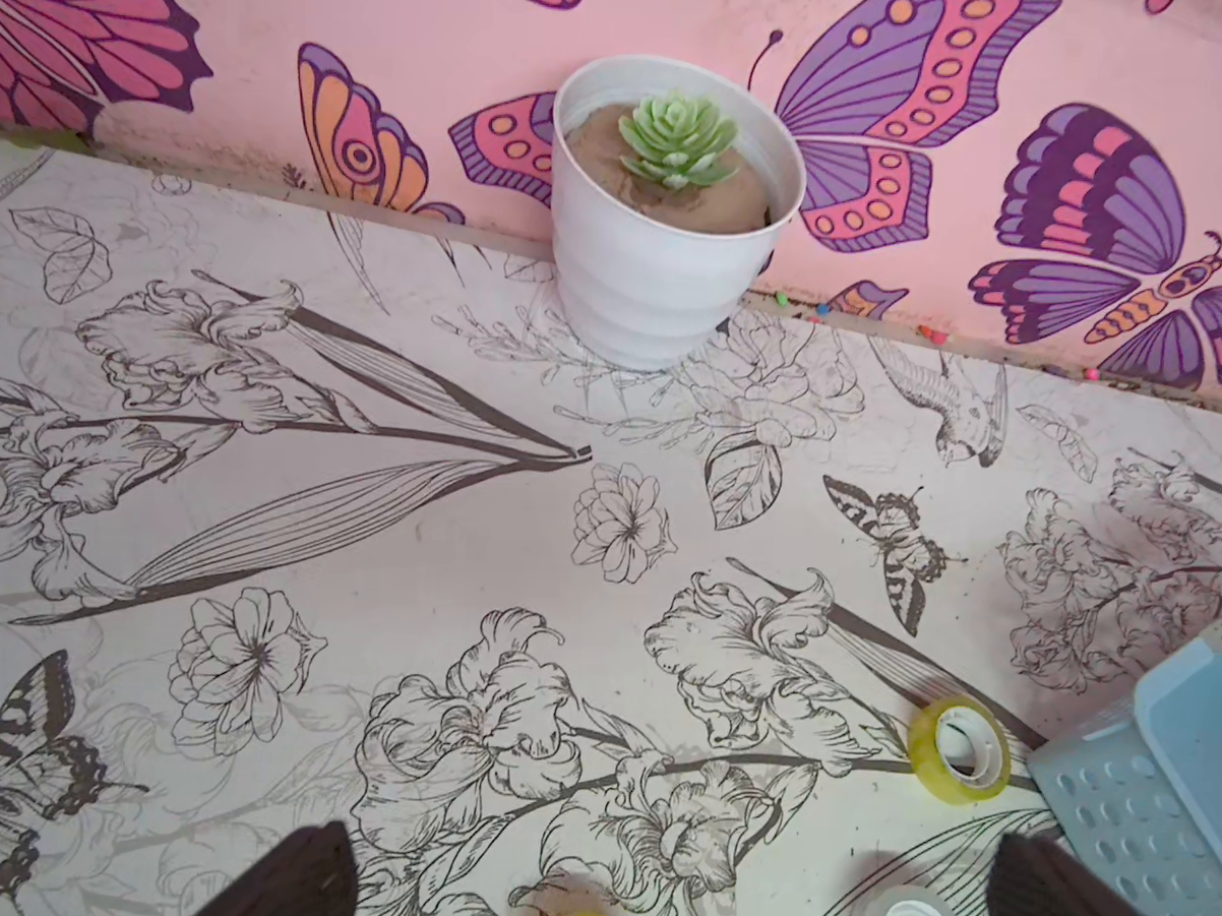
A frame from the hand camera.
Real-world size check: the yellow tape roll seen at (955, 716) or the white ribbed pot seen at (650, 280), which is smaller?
The yellow tape roll
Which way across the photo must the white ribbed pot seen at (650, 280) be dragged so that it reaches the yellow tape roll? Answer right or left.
Right
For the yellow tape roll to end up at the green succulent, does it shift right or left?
Left
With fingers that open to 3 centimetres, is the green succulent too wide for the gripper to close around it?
Yes
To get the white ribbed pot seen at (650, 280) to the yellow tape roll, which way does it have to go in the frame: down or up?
Down
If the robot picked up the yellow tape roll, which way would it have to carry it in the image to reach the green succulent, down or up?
Up
